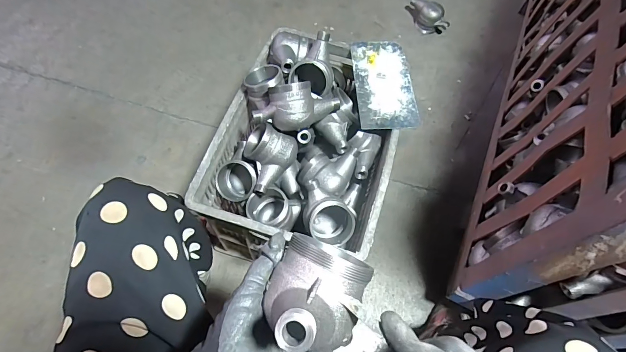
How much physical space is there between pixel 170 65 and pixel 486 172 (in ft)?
3.781

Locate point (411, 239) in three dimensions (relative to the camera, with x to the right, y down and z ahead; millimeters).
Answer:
(265, 169, 922)

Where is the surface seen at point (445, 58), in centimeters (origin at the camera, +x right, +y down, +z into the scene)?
(51.0, -45.1, 132.3)

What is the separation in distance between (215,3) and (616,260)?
1597 mm

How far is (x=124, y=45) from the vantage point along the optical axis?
4.603 feet

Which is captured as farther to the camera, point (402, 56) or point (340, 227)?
point (402, 56)

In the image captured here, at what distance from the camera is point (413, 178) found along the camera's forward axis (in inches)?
40.39

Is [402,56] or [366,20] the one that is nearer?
[402,56]

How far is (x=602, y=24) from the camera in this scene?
0.625 meters

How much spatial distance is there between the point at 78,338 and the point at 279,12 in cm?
137.9

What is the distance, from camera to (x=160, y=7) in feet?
4.996

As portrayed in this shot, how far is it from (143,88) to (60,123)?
0.307 metres

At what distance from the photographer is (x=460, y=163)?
1047mm

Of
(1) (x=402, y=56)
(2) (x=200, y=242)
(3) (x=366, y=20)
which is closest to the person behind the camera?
(2) (x=200, y=242)

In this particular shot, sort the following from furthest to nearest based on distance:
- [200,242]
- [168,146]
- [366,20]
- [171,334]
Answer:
[366,20] > [168,146] > [200,242] > [171,334]

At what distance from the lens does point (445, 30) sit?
4.590ft

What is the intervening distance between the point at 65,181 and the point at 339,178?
926mm

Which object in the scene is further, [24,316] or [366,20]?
[366,20]

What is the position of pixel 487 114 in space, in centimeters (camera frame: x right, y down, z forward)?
(58.4, -20.6, 115.5)

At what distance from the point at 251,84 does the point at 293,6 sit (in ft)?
2.828

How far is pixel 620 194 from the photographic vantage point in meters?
0.375

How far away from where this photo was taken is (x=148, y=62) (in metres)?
1.336

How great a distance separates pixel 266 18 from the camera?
1.413 metres
